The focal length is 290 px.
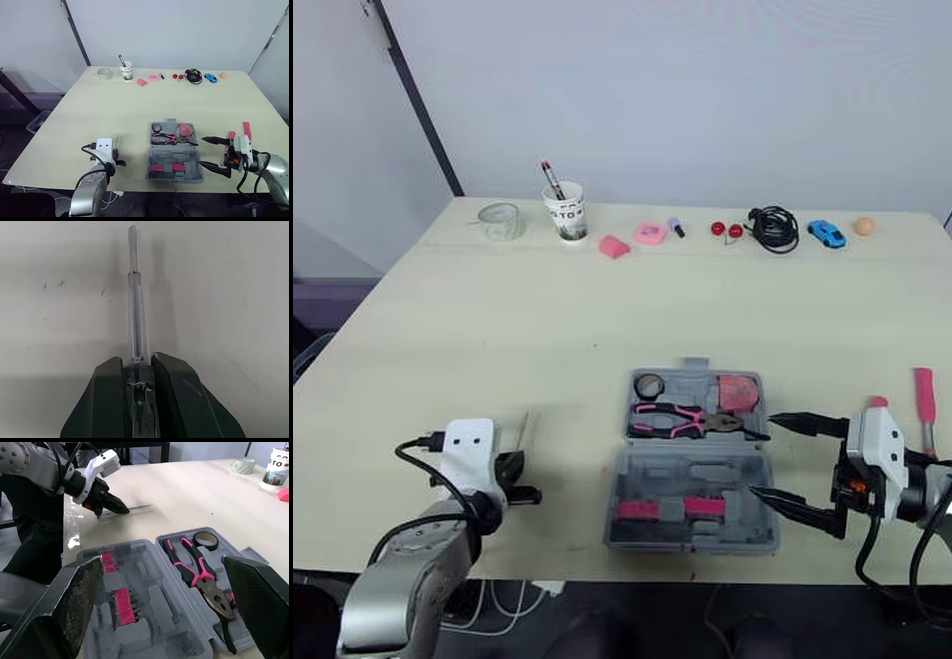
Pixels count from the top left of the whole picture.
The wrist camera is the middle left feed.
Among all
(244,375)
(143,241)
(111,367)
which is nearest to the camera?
(111,367)

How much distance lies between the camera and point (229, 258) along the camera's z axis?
12.8 cm

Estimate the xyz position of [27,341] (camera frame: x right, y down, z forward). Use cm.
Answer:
(-4.6, 0.5, 10.9)

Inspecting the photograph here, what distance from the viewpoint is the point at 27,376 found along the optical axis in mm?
103

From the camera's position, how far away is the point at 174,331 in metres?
0.113

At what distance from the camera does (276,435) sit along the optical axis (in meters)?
0.098

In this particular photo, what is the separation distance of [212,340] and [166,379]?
0.040 m

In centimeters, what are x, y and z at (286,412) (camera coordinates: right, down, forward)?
(4.8, 2.8, 10.2)

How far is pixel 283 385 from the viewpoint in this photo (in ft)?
0.347

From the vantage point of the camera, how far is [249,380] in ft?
0.348

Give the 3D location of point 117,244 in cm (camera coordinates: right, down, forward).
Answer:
(-1.2, -3.8, 12.9)

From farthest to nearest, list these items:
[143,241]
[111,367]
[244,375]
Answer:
[143,241]
[244,375]
[111,367]

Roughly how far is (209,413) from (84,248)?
3.64 inches

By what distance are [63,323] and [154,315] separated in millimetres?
36

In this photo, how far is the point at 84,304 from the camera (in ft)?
0.384

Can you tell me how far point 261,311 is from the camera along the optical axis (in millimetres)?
118

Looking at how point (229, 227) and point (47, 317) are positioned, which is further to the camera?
point (229, 227)

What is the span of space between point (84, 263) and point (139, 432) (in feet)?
0.249

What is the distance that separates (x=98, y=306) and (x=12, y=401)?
5.0 cm

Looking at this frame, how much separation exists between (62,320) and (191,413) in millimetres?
68

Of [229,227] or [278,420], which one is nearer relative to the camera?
[278,420]

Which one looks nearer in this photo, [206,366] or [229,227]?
[206,366]

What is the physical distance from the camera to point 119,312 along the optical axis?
0.116 m
